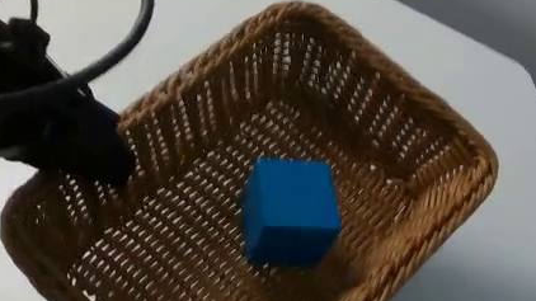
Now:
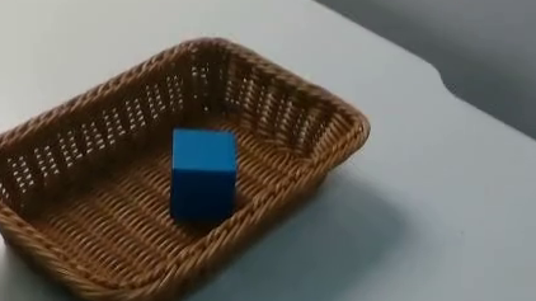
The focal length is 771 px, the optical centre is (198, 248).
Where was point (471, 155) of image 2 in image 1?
out of view
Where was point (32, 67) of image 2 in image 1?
hidden
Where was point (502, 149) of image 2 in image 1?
out of view
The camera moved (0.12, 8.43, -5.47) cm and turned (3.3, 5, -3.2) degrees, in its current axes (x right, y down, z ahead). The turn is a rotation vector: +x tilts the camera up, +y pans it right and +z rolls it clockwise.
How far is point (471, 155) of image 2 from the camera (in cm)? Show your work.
Match in image 1: out of view, so can't triangulate
Estimated depth ≈ 71.9 cm
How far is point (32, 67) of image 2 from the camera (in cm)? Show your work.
Match in image 1: hidden, so can't triangulate
Estimated depth ≈ 77.4 cm
